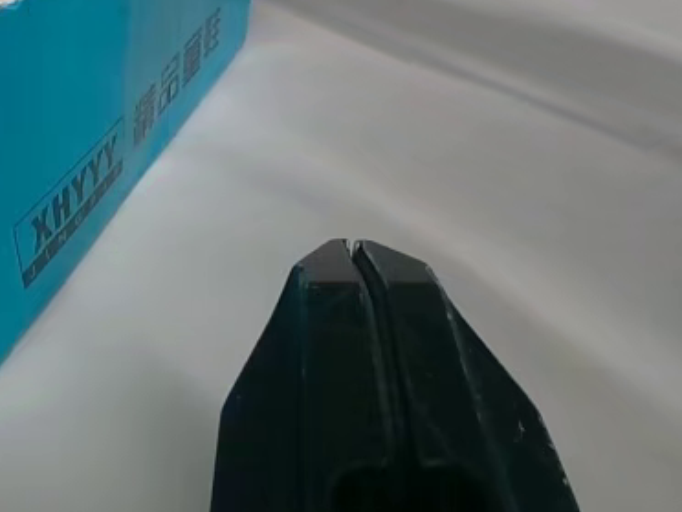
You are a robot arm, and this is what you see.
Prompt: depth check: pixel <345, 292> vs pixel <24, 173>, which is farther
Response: pixel <24, 173>

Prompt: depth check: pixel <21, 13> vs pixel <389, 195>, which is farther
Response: pixel <389, 195>

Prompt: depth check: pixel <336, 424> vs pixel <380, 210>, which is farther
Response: pixel <380, 210>

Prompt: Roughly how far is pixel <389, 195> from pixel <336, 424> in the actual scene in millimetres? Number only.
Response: 198

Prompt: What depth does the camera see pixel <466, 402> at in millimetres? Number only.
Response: 66

